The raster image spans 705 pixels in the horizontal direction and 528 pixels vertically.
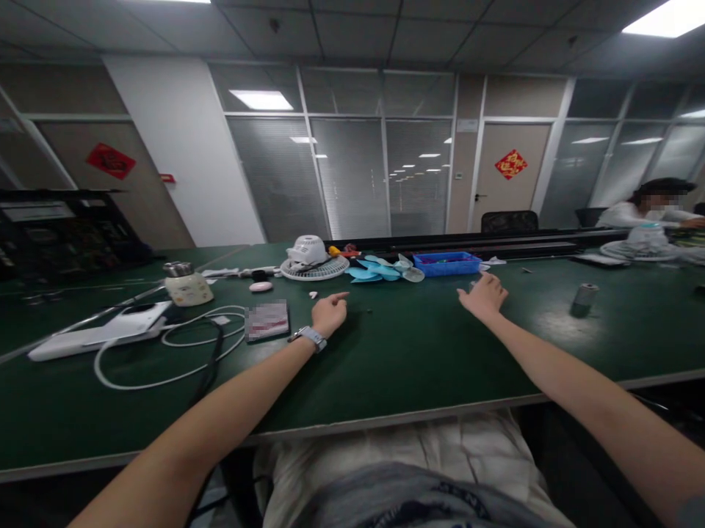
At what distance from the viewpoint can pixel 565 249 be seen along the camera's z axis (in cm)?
78.2

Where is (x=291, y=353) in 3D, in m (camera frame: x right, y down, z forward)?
(-0.081, 0.163, 0.332)

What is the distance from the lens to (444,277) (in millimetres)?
675

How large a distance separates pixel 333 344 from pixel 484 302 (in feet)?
0.971

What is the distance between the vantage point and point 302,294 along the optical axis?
2.234 ft

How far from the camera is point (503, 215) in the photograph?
4.671ft

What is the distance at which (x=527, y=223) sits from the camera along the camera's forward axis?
4.812 ft

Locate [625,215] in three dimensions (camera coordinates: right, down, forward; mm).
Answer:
(1938, -468, 1326)

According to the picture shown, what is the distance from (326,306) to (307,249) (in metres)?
0.319

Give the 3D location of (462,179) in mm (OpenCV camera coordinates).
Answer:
(1465, -1521, 2903)

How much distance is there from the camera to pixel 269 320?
1.687ft

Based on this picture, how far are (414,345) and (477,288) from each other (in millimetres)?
198

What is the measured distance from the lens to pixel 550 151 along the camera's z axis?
2602mm

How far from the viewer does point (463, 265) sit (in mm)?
671

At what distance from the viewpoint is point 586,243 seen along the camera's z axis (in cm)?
88.6
